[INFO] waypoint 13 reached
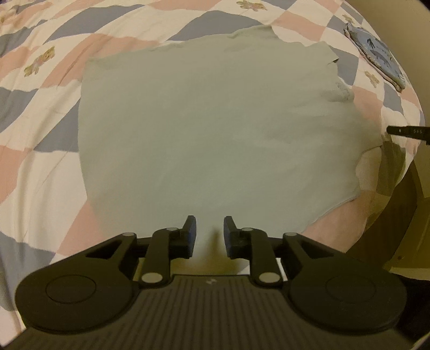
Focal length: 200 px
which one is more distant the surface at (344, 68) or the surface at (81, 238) The surface at (344, 68), by depth.
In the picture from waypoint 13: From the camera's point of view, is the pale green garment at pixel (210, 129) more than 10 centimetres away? Yes
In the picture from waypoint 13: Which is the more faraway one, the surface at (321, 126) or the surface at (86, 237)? The surface at (321, 126), it's more distant.
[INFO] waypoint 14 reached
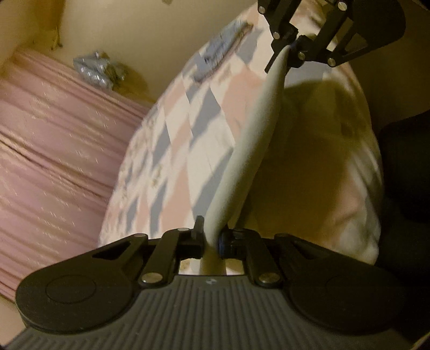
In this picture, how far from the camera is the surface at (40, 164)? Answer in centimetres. Roughly 114.0 centimetres.
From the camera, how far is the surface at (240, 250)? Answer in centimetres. Estimated at 9.8 centimetres.
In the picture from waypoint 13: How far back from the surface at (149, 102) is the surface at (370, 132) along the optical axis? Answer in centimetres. Close to 4.7 centimetres.
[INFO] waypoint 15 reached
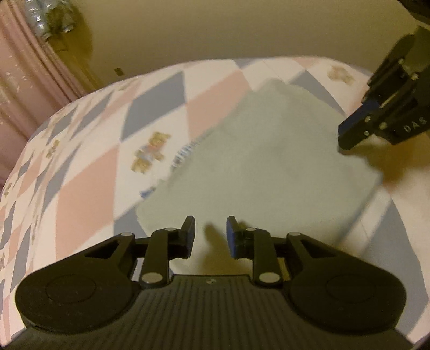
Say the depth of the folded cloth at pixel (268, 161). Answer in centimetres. It's about 22.1 centimetres away.
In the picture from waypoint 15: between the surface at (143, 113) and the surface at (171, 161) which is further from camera The surface at (143, 113) is the more distant one.
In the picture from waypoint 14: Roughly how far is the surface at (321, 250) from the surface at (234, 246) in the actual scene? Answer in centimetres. Roughly 4.4 centimetres in a straight line.
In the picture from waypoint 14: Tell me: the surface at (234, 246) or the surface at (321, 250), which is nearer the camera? It's the surface at (321, 250).
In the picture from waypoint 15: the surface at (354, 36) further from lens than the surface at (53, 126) Yes
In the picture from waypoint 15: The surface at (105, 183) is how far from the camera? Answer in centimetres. The camera is 31.0 centimetres from the surface at (105, 183).
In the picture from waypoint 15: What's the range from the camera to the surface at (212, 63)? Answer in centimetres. Around 35.7 centimetres.
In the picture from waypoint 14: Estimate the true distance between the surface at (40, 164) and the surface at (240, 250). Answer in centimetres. Straight line: 172.7 centimetres.
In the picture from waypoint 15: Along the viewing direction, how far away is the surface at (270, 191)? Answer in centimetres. I'd say 20.5 centimetres.
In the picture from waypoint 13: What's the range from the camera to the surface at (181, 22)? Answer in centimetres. About 28.9 centimetres.
